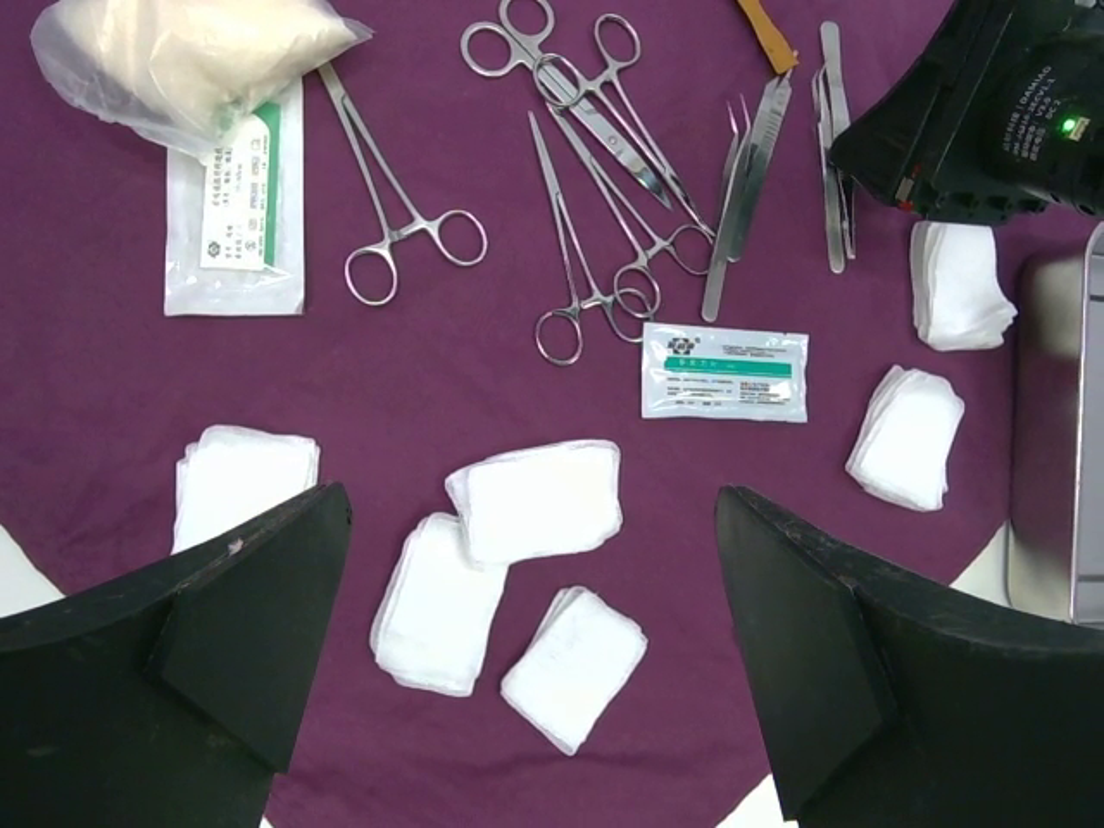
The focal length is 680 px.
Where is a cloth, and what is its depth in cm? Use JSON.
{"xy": [589, 647], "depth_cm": 33.2}
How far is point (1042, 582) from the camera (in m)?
0.37
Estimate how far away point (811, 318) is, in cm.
36.8
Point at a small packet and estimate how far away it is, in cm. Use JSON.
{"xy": [699, 371], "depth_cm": 35.1}
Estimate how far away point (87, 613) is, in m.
0.08
